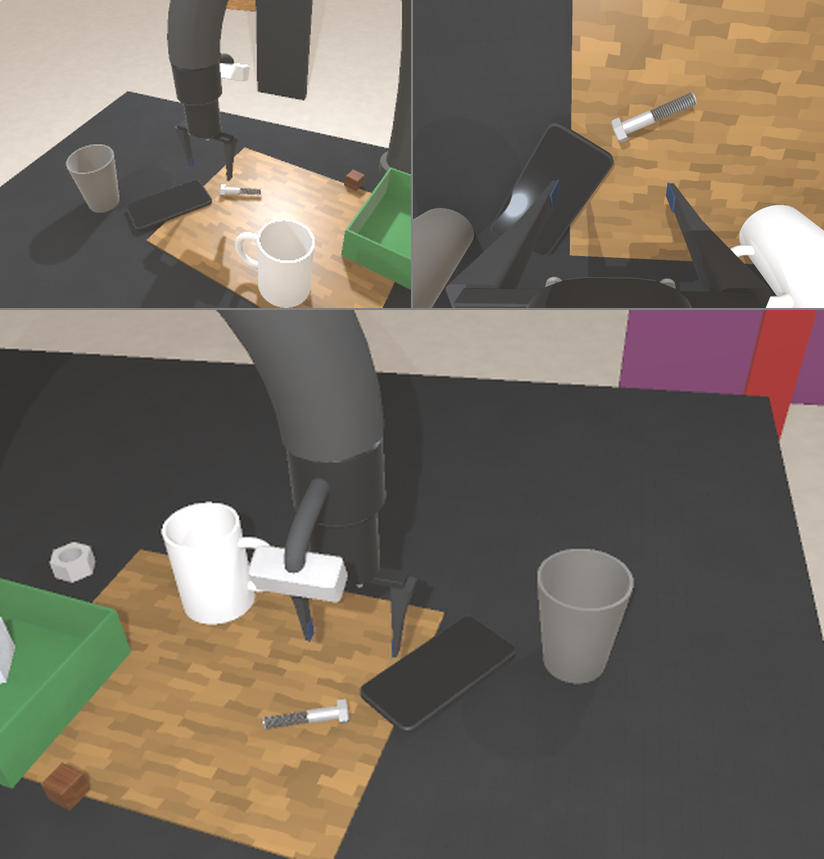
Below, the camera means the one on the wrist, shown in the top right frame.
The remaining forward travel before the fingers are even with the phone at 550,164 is 5.8 cm.
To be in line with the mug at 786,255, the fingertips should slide 14.9 cm right.
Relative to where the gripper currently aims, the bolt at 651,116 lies 3.2 cm right and 3.7 cm up.
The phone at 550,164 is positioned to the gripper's left.
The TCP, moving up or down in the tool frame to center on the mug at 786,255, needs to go 7.6 cm down.
